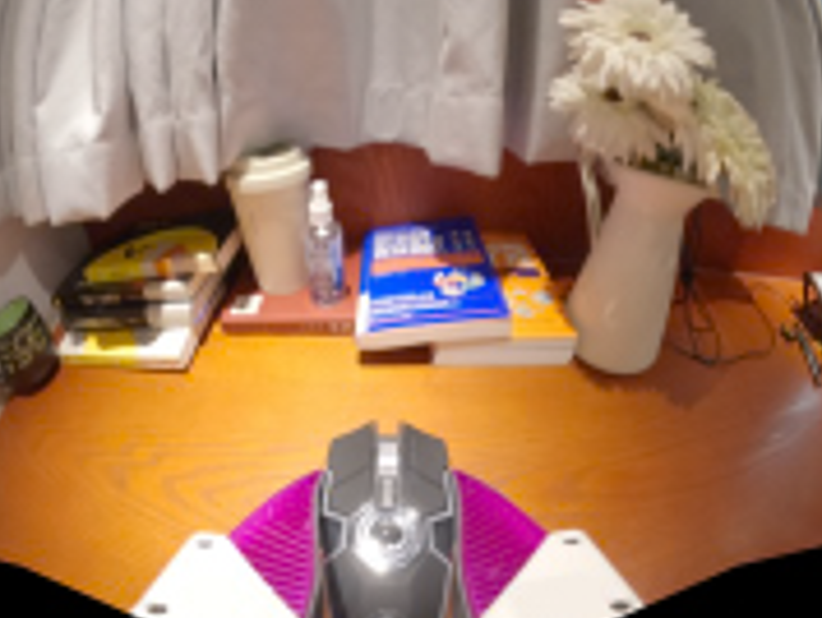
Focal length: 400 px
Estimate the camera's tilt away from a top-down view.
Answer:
approximately 52°
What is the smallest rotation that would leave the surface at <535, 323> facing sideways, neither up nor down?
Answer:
approximately 88°
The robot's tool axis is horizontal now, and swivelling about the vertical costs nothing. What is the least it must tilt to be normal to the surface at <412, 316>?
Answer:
approximately 83°
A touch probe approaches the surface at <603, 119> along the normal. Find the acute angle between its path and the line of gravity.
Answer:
approximately 71°
